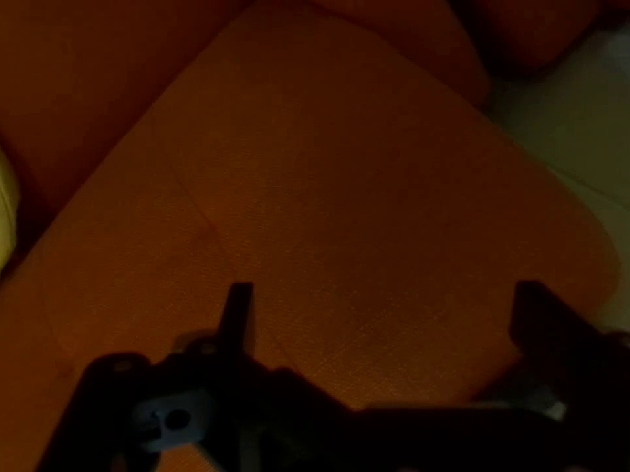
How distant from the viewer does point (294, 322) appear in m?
0.317

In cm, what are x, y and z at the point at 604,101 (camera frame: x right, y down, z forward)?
(26.1, -12.1, 44.6)

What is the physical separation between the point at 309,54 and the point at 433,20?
0.115 metres

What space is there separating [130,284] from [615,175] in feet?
1.348

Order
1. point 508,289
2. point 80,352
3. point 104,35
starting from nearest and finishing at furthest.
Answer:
point 508,289
point 80,352
point 104,35

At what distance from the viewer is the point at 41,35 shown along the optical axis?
1.634 ft

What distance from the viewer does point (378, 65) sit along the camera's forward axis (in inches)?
14.63

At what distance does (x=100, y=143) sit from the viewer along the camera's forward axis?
0.571m

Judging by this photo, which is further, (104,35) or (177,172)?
(104,35)

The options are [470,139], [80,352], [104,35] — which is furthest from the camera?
[104,35]

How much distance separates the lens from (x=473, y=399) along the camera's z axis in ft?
0.988

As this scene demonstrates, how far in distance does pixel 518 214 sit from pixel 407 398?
0.426 feet

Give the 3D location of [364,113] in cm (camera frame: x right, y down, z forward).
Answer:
(3.6, -8.9, 35.1)

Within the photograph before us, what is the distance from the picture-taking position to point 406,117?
340mm

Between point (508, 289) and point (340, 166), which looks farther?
point (340, 166)

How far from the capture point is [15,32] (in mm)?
490

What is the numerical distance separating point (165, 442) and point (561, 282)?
0.256 m

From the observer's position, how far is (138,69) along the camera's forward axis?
0.540 meters

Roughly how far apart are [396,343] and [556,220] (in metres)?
0.122

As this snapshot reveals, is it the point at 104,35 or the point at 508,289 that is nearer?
the point at 508,289

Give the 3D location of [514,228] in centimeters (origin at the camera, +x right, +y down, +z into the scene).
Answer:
(11.8, -0.4, 29.1)

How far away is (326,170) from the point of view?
0.344 meters

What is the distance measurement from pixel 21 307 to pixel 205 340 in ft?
1.532
